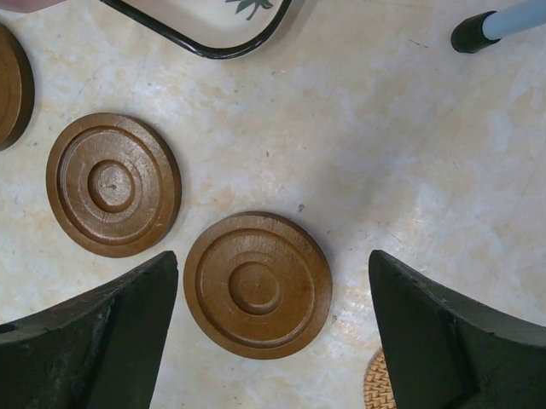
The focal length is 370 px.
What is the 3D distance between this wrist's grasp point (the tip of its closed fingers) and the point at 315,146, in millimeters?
122

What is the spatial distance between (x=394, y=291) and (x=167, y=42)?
0.768 feet

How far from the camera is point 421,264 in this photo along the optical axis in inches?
9.70

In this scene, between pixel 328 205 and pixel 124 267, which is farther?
pixel 124 267

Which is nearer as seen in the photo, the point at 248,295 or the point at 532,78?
the point at 532,78

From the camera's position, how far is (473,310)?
0.086 metres

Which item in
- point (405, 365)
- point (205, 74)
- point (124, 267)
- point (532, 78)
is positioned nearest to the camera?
point (405, 365)

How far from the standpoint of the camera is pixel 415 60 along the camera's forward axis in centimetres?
22.9

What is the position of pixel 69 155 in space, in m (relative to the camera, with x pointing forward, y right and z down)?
(0.284, -0.155, -0.037)

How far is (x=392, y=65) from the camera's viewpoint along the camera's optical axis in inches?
9.14

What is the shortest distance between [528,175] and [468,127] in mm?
48

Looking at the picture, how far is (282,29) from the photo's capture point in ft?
0.800

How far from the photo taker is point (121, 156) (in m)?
0.276

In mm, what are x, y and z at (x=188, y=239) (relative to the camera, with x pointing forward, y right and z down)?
(283, -64, 27)

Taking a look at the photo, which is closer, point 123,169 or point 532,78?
point 532,78

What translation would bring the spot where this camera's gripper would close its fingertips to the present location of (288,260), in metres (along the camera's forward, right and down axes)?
(0.107, 0.011, 0.017)

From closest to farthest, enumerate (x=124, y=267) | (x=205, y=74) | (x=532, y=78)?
(x=532, y=78) < (x=205, y=74) < (x=124, y=267)

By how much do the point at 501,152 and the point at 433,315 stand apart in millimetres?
184

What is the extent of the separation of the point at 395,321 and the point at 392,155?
0.489 ft

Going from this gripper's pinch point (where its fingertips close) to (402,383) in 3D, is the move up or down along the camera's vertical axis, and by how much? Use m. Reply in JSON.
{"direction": "down", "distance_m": 0.032}

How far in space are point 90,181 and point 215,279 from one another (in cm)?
12.3

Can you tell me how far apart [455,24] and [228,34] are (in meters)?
0.144

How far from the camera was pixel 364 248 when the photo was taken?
0.253 metres

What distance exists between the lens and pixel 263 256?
26.1 centimetres

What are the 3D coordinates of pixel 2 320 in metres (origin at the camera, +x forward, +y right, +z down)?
(0.337, -0.246, 0.106)

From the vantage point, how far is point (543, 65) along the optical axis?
213mm

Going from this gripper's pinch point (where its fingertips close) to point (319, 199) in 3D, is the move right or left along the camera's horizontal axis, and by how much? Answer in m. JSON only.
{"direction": "right", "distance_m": 0.032}
